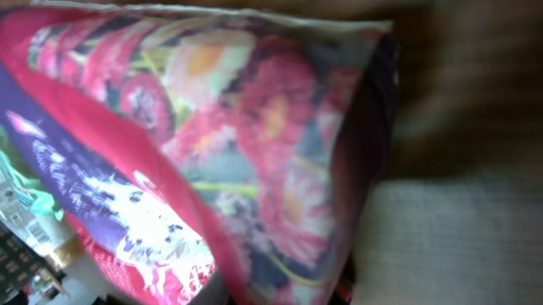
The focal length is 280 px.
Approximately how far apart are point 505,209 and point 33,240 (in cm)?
43.7

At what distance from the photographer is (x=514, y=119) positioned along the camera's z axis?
0.208 ft

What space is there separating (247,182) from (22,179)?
310 millimetres

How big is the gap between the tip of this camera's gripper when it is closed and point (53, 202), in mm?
288

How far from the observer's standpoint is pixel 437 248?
90 millimetres

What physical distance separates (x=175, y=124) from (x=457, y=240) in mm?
91

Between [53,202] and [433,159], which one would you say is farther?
[53,202]

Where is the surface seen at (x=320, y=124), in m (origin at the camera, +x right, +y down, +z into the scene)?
(0.011, -0.006, 0.057)

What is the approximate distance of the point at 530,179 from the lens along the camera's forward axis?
0.067 m

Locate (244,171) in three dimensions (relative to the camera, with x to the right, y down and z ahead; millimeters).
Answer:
(-6, 5, 64)

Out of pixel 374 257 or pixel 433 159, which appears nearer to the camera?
pixel 433 159

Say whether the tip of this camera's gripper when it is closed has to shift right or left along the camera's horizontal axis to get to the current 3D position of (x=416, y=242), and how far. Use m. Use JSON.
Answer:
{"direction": "right", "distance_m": 0.050}

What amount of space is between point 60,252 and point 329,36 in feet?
1.343

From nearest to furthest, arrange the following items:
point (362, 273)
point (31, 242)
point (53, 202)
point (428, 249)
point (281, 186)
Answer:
point (281, 186) < point (428, 249) < point (362, 273) < point (53, 202) < point (31, 242)

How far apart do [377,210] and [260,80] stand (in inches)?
2.51

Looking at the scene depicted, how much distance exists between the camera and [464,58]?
62mm

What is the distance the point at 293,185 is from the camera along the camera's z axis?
0.197ft

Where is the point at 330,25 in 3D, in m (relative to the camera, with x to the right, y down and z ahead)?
(0.016, -0.032, 0.070)

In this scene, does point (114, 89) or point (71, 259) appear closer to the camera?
point (114, 89)

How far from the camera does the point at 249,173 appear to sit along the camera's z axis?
64mm

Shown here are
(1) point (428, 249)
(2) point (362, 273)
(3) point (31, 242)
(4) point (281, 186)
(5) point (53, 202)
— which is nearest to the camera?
(4) point (281, 186)

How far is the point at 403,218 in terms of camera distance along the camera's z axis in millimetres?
91

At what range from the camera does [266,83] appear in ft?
0.201

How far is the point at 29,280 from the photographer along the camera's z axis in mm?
494

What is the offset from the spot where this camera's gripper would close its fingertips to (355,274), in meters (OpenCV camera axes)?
(0.037, 0.018, 0.024)

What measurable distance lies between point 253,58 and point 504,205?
7.6 centimetres

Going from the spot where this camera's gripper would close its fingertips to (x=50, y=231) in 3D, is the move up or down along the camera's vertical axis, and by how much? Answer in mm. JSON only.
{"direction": "down", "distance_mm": 62}
